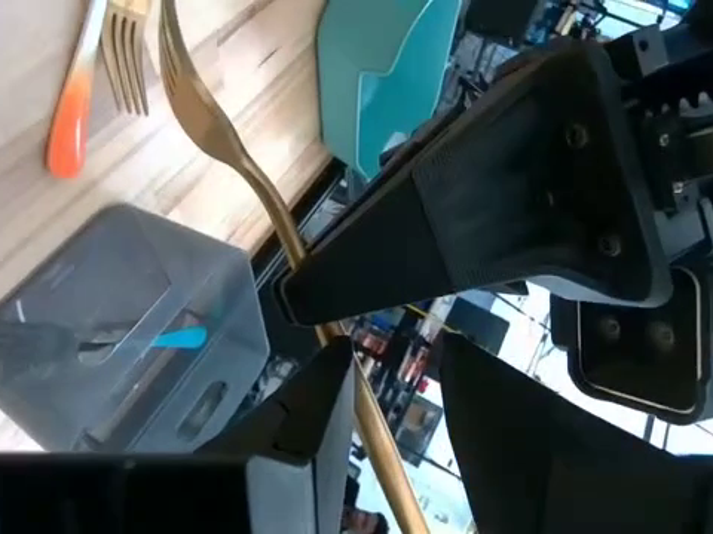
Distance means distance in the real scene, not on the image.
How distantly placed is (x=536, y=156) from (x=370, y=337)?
3.08 meters

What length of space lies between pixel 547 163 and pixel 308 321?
0.215 feet

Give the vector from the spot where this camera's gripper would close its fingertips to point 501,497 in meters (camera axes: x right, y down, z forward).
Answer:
(0.012, 0.016, -0.035)

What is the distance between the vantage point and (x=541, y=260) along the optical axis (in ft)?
0.36

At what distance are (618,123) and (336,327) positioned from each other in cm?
7.3

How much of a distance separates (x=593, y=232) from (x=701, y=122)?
31 mm

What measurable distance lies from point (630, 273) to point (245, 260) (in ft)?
0.71

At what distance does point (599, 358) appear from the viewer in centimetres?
16.4

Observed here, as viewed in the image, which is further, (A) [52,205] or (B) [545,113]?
(A) [52,205]

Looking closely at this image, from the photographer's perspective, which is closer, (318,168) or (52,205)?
(52,205)

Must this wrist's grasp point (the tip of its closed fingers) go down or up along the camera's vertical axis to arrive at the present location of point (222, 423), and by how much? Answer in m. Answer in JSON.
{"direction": "down", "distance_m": 0.113}

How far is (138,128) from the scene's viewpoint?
0.27 meters

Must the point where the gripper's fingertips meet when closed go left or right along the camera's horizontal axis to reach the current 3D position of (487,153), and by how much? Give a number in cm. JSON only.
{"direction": "right", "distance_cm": 1.8}

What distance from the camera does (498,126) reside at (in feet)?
0.34

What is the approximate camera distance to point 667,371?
14.3cm

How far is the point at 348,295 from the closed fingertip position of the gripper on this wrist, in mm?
18

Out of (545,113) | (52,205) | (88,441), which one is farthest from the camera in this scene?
(88,441)

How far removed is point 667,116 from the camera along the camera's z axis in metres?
0.10

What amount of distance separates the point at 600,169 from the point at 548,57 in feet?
0.09

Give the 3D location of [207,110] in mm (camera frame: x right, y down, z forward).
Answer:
(-46, -48, 149)

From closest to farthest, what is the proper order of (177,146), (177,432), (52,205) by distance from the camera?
1. (52,205)
2. (177,146)
3. (177,432)

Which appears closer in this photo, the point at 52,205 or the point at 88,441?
the point at 52,205

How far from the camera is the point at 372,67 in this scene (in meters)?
0.38

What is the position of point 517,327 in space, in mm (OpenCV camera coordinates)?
(1100, 411, 3286)

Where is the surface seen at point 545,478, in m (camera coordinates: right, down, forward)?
(0.024, 0.027, 0.060)

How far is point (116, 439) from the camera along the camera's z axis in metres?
0.39

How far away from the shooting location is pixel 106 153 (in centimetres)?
25.8
